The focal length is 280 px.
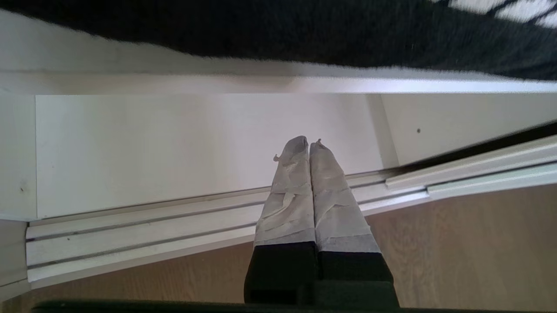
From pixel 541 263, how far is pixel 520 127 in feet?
2.840

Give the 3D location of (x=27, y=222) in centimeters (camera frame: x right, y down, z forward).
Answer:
(-35.3, 9.0, 38.3)

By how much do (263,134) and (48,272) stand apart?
17.76 inches

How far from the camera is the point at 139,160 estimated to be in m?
0.526

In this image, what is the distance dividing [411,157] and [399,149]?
0.054 metres

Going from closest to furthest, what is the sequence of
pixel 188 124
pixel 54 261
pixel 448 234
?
pixel 54 261 → pixel 188 124 → pixel 448 234

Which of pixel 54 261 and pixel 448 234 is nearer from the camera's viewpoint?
pixel 54 261

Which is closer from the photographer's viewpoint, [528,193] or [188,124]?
[188,124]

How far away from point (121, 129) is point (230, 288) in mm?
393

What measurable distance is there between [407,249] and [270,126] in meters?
0.518

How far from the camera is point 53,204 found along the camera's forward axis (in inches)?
17.57

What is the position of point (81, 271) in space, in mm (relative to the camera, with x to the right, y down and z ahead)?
(-325, 185, 448)

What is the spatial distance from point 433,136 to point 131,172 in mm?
625

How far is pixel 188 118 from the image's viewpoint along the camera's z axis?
0.588 metres

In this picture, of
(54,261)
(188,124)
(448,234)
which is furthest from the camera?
(448,234)

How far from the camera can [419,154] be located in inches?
26.12

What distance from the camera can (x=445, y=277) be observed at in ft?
2.679

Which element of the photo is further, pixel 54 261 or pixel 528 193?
pixel 528 193

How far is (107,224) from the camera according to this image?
477 millimetres

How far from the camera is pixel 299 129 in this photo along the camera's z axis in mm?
690

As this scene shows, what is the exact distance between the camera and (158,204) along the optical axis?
0.519 meters

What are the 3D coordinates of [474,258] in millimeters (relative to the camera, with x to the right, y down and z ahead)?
(606, 318, 879)

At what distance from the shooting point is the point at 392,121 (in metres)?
0.764
